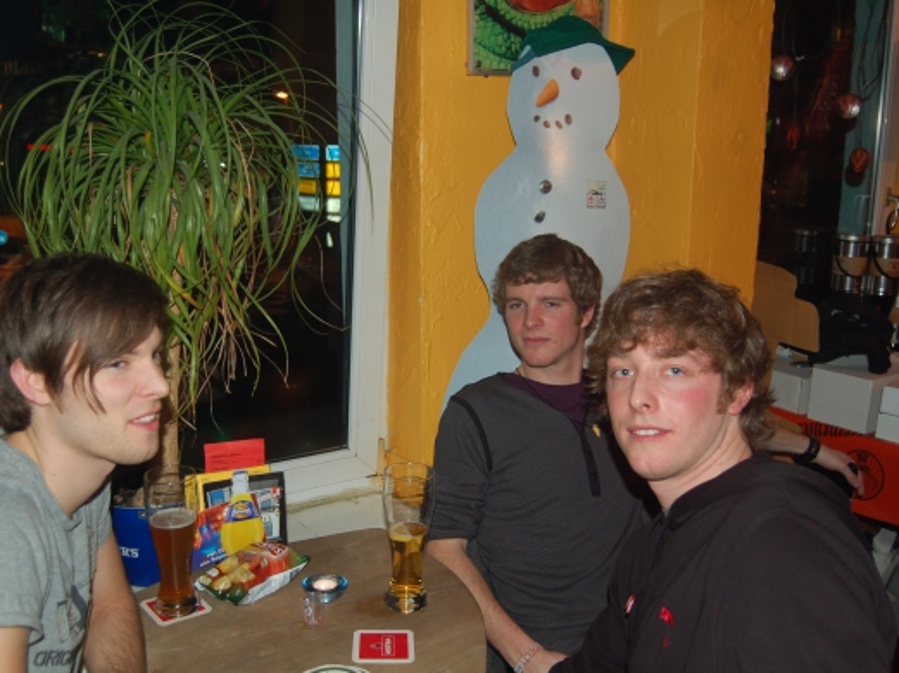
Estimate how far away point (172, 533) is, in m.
1.489
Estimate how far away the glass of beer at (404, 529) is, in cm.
156.0
